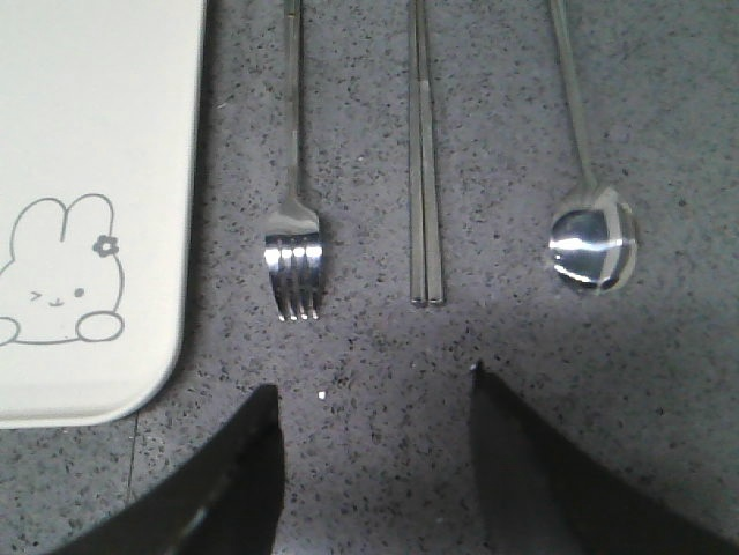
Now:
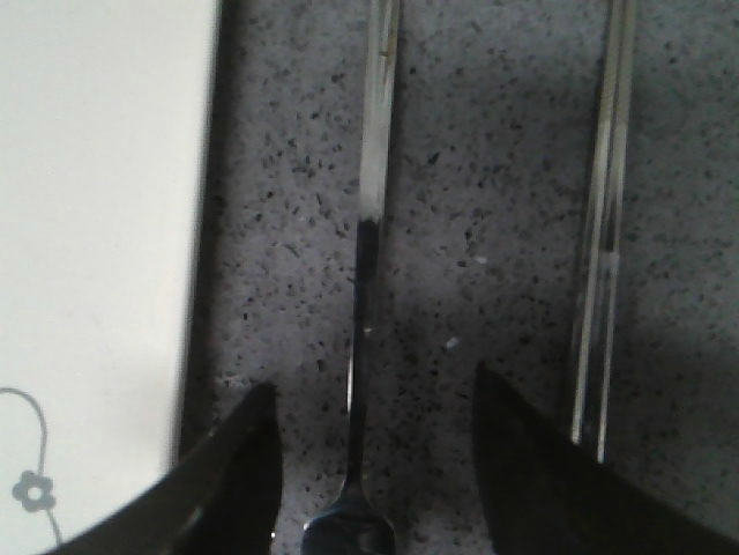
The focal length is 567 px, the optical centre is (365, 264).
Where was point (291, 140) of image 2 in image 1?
[248, 59]
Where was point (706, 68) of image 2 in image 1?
[463, 0]
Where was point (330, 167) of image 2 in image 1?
[270, 68]
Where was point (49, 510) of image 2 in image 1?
[115, 254]
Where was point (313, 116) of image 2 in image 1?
[259, 47]
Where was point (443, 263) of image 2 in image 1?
[337, 104]
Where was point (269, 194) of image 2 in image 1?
[237, 85]
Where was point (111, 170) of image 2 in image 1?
[150, 83]
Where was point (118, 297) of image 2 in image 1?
[155, 143]
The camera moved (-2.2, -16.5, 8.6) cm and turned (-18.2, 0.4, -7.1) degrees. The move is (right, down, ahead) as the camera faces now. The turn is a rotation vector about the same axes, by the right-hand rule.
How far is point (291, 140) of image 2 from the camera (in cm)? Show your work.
Match in image 1: (248, 59)
Lens distortion: small
Without the rotation = (248, 59) rotated by (18.2, -0.4, 7.1) degrees = (264, -198)
Disparity in y = -198 - 140 = -338 px
Pixels from centre = -198 - 264 = -462 px
Depth = (focal length × move down - pixels from centre × move ahead) / disparity = (567 × (-16.5) - (-462) × 8.6) / (-338) = (-9355.5 - (-3973.2)) / (-338) = -5382.3 / (-338) = 15.9 cm
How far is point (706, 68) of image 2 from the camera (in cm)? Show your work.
Match in image 1: (463, 0)
Lens distortion: small
Without the rotation = (463, 0) rotated by (18.2, -0.4, 7.1) degrees = (534, -247)
Disparity in y = -247 - 68 = -315 px
Pixels from centre = -247 - 264 = -511 px
Depth = (focal length × move down - pixels from centre × move ahead) / disparity = (567 × (-16.5) - (-511) × 8.6) / (-315) = (-9355.5 - (-4394.6)) / (-315) = -4960.9 / (-315) = 15.7 cm
